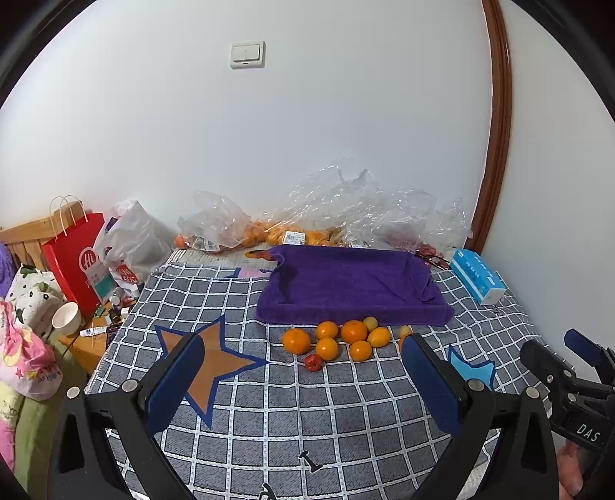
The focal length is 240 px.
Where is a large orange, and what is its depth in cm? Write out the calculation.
Position in the image: (353, 330)
Opposite edges: (341, 335), (366, 327)
Span in the image = √((366 - 341)² + (335 - 327)²) = 26 px
Physical span ≈ 4.2 cm
Depth = focal length · physical span / span in the image = 240 · 4.2 / 26 = 38.8 cm
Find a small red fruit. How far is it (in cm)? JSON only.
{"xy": [312, 362], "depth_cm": 31.1}
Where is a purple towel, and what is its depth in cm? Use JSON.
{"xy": [314, 285], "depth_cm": 48.0}
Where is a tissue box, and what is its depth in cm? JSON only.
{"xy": [481, 282], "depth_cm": 43.8}
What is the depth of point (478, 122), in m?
0.502
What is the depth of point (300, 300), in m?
0.438
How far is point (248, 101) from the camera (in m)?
0.492
